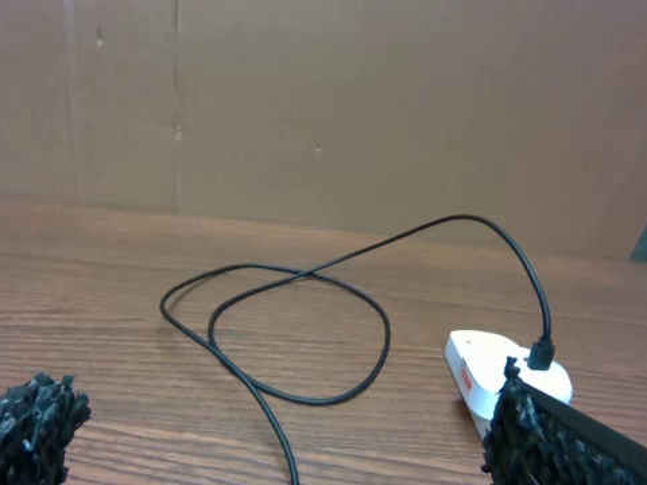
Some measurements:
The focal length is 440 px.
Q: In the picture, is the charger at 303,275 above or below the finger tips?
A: above
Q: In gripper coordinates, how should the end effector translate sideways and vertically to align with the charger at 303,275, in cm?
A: right by 1.8 cm and down by 17.5 cm
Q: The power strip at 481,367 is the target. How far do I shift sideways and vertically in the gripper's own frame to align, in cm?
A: right by 13.8 cm and down by 13.9 cm
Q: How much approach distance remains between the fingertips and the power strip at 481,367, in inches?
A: roughly 6.8 in
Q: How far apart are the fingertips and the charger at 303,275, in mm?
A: roughly 410 mm
